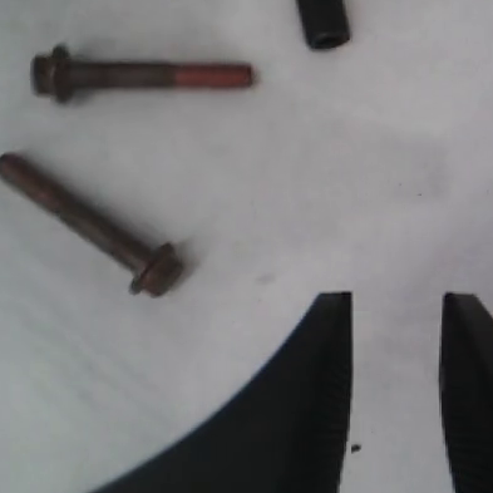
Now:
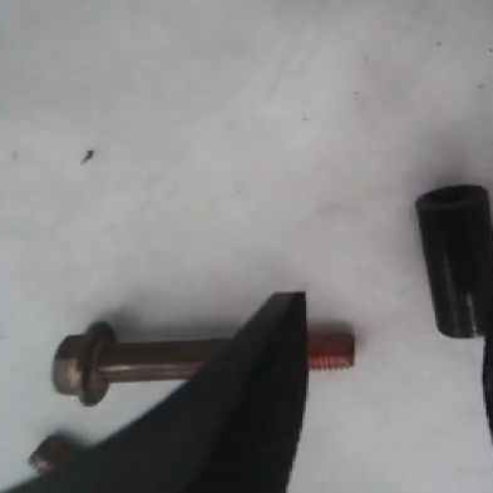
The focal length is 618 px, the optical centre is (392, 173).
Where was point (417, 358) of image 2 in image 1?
[347, 78]
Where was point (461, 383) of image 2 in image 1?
[376, 95]
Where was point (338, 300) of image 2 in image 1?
[296, 41]
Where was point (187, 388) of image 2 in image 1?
on the gripper
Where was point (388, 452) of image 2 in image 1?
[329, 143]
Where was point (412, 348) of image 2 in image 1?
[344, 72]
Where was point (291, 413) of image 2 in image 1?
on the gripper
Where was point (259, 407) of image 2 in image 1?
on the gripper
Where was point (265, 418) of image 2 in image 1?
on the gripper
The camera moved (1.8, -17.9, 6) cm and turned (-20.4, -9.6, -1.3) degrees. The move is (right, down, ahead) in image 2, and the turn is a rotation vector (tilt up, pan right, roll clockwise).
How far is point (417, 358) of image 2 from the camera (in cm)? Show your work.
Match in image 1: (347, 78)
Lens distortion: small
With the camera's turn undone = (347, 78) rotated by (20.4, 9.6, 1.3) degrees = (458, -172)
Shift in y = -172 - 358 = -530 px
Pixels from centre = -172 - 173 = -345 px
Depth = (focal length * move down - pixels from centre * move ahead) / shift = (618 * (-17.9) - (-345) * 6) / (-530) = (-11062.2 - (-2070)) / (-530) = -8992.2 / (-530) = 17.0 cm
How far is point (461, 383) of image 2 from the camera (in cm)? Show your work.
Match in image 1: (376, 95)
Lens distortion: small
With the camera's turn undone = (376, 95) rotated by (20.4, 9.6, 1.3) degrees = (490, -152)
Shift in y = -152 - 383 = -535 px
Pixels from centre = -152 - 173 = -325 px
Depth = (focal length * move down - pixels from centre * move ahead) / shift = (618 * (-17.9) - (-325) * 6) / (-535) = (-11062.2 - (-1950)) / (-535) = -9112.2 / (-535) = 17.0 cm
